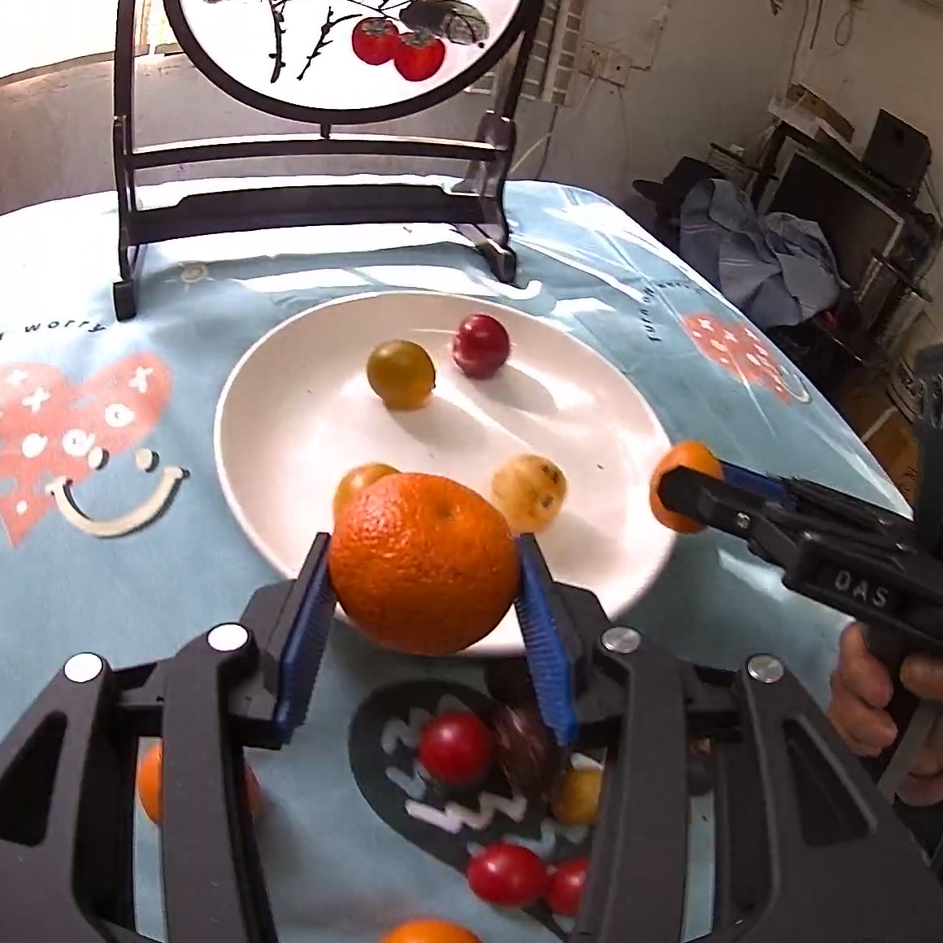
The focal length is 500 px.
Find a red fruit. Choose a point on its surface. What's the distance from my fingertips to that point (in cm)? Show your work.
Where the fingertips would meet: at (422, 546), depth ~ 13.1 cm
Red fruit: at (482, 345), depth ~ 31.8 cm
Ahead = object depth - fingertip depth = 31.8 - 13.1 = 18.7 cm
Right of the fingertips ~ 3.8 cm
Down from the fingertips ~ -8.1 cm
Total distance = sqrt(ahead**2 + right**2 + down**2) = sqrt(18.7**2 + 3.8**2 + (-8.1)**2) = 20.7 cm
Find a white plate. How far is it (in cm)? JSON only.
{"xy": [302, 454], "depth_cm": 26.3}
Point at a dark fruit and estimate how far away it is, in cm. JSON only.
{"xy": [525, 747], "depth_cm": 15.0}
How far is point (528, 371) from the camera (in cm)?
34.7
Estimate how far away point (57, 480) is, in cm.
21.5
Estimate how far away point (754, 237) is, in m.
0.957
